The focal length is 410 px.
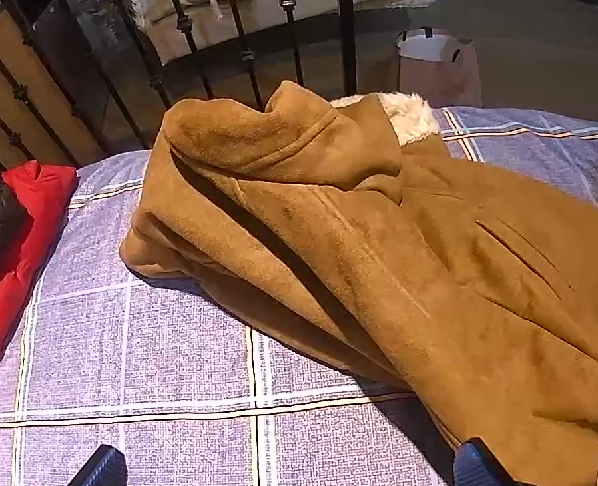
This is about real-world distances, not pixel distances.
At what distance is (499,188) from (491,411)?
19.5cm

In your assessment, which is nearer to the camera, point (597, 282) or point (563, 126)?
point (597, 282)

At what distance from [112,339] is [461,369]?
362 millimetres

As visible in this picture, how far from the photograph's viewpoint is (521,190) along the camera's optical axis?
0.33m

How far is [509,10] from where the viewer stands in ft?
5.27

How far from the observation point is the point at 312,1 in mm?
1158

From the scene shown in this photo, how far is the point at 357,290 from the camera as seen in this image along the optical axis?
254 millimetres

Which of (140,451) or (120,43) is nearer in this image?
(140,451)

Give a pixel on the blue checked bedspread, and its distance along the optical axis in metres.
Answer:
(173, 477), 0.323 metres

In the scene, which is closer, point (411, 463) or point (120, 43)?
point (411, 463)

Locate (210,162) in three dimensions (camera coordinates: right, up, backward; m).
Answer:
(-0.062, 0.060, -0.287)

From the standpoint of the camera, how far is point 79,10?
158.0 centimetres

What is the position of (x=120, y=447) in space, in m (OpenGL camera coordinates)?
(-0.182, -0.198, -0.345)

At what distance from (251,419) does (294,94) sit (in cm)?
28.2

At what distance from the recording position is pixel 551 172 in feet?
1.51

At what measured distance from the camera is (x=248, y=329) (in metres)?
0.41

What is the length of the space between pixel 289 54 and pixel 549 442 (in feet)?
4.99

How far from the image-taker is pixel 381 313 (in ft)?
0.81
